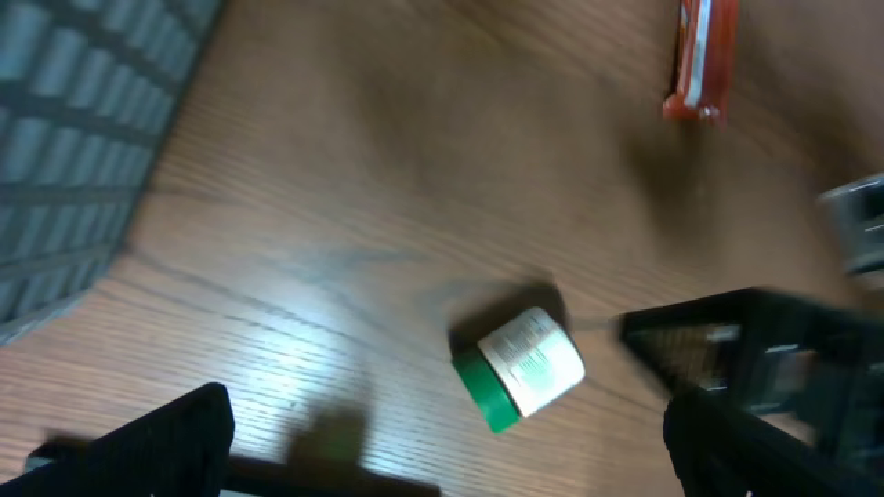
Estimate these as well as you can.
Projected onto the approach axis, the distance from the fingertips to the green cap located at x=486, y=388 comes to 16.8 cm.
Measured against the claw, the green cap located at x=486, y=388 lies right.
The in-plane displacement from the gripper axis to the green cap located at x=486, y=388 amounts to 2.9 cm to the right and 15.3 cm down.
